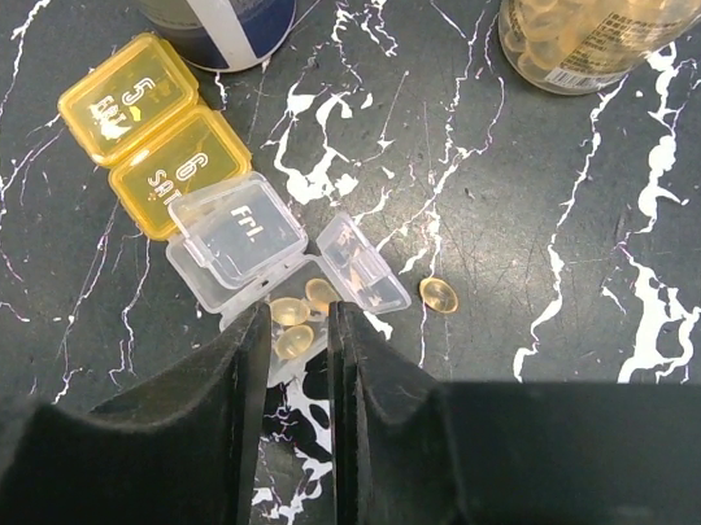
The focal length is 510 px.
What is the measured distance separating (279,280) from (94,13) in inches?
4.81

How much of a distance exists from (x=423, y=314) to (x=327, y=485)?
69 millimetres

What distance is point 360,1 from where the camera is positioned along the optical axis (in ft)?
0.593

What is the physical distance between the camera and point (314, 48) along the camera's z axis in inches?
7.12

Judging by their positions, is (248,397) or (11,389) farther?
(11,389)

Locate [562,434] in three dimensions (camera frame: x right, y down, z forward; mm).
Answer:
(14, 11, 33)

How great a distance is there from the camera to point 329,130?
0.592ft

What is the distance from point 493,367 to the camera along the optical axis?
0.587 feet

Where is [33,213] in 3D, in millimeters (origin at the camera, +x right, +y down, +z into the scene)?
(-117, -18, 181)

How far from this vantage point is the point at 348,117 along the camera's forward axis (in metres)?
0.180

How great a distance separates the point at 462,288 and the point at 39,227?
15.5 centimetres

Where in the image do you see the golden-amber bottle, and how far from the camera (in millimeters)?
(605, 3), 126 millimeters

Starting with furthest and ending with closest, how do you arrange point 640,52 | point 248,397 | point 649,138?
point 649,138, point 640,52, point 248,397

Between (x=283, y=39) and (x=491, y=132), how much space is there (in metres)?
0.080

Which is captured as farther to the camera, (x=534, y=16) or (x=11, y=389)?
(x=11, y=389)

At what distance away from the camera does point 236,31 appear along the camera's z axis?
0.499ft

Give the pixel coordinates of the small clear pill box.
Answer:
(238,239)

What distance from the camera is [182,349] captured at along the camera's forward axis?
0.180m

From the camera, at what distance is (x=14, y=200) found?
0.181m
